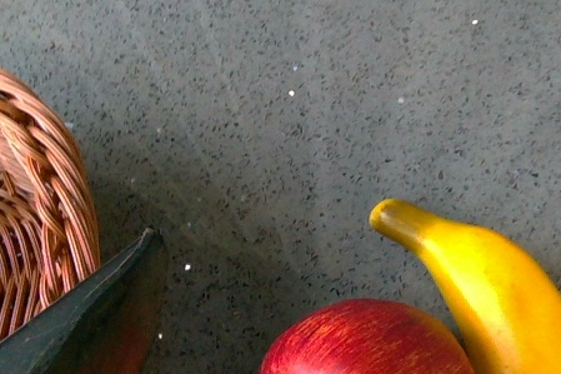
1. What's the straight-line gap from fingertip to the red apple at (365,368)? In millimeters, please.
Looks like 54 mm.
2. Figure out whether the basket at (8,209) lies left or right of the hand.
For the basket at (8,209), it's left.
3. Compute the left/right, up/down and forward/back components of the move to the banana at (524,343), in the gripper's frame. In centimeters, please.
Move the gripper 6.3 cm to the right, 7.8 cm down and 3.8 cm forward.
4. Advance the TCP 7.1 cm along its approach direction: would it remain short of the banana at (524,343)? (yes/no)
No.
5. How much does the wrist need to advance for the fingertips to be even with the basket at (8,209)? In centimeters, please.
10.4 cm ahead.
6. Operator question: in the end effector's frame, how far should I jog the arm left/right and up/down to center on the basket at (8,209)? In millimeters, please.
To center the basket at (8,209) on the tool axis, the gripper moves 151 mm to the left and 69 mm down.
